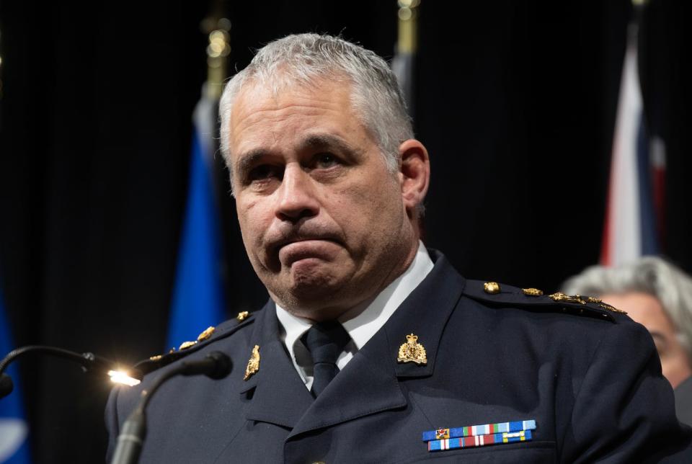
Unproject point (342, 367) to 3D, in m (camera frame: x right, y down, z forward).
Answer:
(-0.01, 0.27, 3.40)

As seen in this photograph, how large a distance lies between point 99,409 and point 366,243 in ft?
13.0

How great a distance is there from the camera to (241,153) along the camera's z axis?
11.8ft

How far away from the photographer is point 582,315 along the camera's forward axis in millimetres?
3395

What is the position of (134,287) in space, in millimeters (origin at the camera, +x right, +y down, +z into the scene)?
(-929, 242, 7535)

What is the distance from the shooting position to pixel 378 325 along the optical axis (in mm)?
3539

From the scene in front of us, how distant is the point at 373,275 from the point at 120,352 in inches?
157

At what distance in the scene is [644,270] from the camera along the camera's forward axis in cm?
626

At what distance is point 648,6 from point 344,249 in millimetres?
4234

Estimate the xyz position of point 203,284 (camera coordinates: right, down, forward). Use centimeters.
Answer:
(-65, 24, 782)

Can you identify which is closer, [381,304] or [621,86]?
[381,304]

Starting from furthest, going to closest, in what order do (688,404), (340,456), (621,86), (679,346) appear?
(621,86), (679,346), (688,404), (340,456)

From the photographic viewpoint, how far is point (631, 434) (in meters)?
2.90

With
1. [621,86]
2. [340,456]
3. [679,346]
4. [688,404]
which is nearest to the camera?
[340,456]

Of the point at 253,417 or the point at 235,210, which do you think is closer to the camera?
the point at 253,417

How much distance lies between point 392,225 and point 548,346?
1.50 feet

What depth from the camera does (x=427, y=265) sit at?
150 inches

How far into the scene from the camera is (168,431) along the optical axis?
3637 mm

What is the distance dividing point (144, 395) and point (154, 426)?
4.52 feet

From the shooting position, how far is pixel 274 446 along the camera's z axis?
3.25 metres

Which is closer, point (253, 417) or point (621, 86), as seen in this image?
point (253, 417)

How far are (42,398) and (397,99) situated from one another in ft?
12.1

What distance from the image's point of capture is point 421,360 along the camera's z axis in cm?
335
